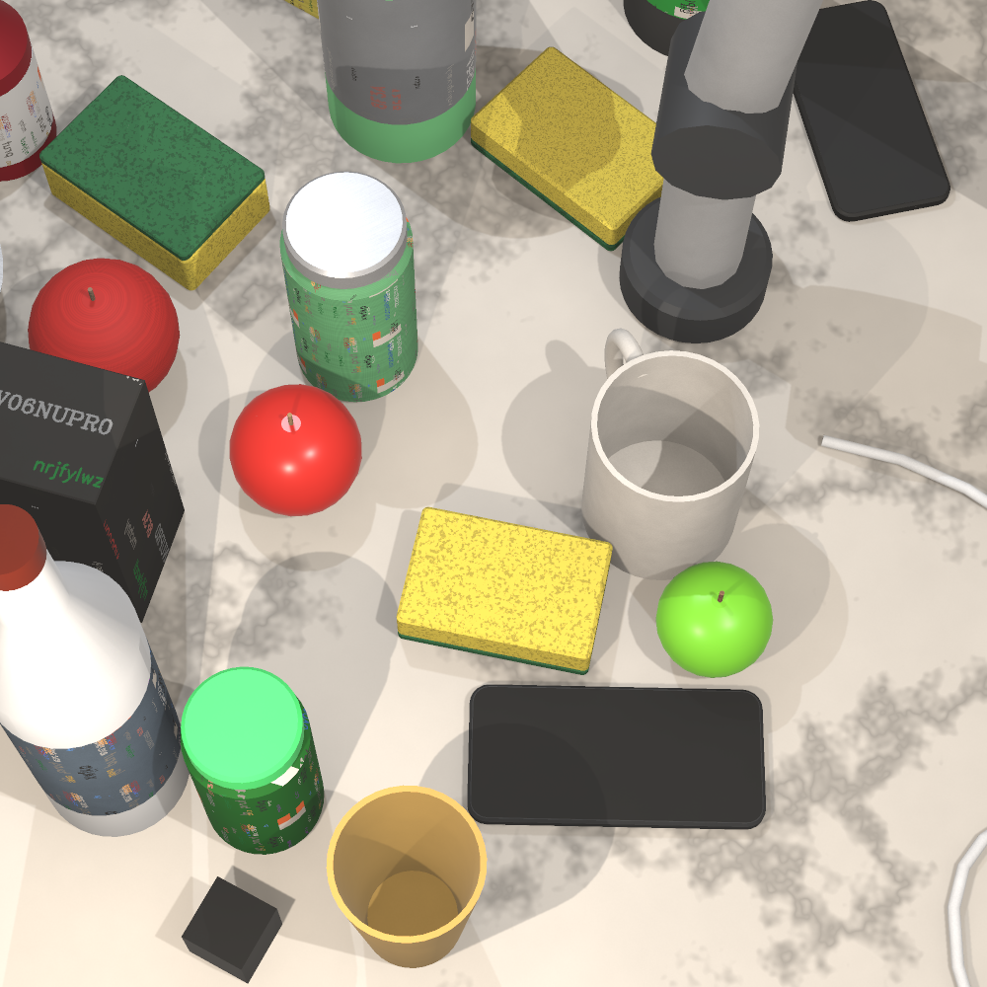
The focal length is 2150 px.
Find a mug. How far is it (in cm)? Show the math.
Pixel: (666, 451)
Opposite edges: (588, 445), (748, 476)
Apparent size = sqrt((748 - 588)^2 + (476 - 445)^2) = 163 px
True size ≈ 8.1 cm
Distance from the camera = focal length * true size / apparent size = 2150 * 8.1 / 163 = 106.8 cm
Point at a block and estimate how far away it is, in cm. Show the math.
Pixel: (232, 930)
Opposite edges: (198, 909), (267, 949)
Apparent size = sqrt((267 - 198)^2 + (949 - 909)^2) = 80 px
True size ≈ 4.0 cm
Distance from the camera = focal length * true size / apparent size = 2150 * 4.0 / 80 = 107.5 cm
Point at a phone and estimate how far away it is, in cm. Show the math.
Pixel: (866, 116)
Opposite edges: (807, 131), (916, 94)
Apparent size = sqrt((916 - 807)^2 + (131 - 94)^2) = 115 px
True size ≈ 7.1 cm
Distance from the camera = focal length * true size / apparent size = 2150 * 7.1 / 115 = 132.7 cm
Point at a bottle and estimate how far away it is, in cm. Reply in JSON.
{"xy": [83, 689], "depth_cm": 91.8}
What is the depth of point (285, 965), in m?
1.069
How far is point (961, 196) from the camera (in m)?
1.256
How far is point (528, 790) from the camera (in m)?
1.099
